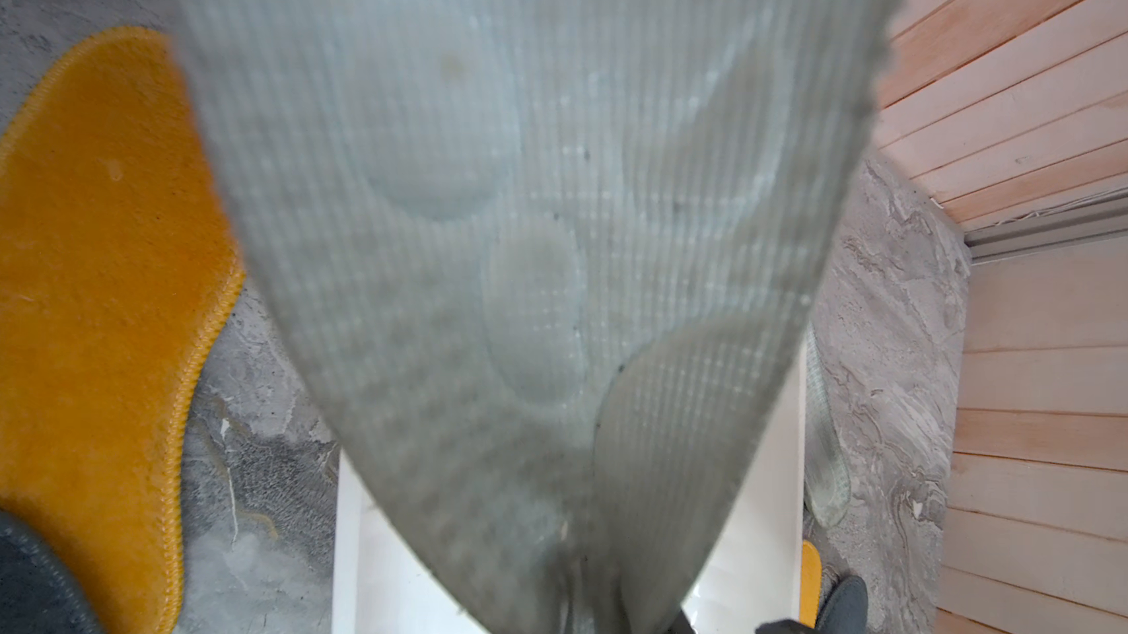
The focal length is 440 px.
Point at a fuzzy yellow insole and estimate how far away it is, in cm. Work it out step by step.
Pixel: (109, 270)
Opposite edges: (108, 30), (108, 633)
Size in the image = 633 − 30 = 603 px
True size ≈ 21.6 cm
Depth = focal length × true size / size in the image = 440 × 21.6 / 603 = 15.8 cm
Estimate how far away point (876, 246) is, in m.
0.442
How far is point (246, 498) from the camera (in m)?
0.196
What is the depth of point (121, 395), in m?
0.169
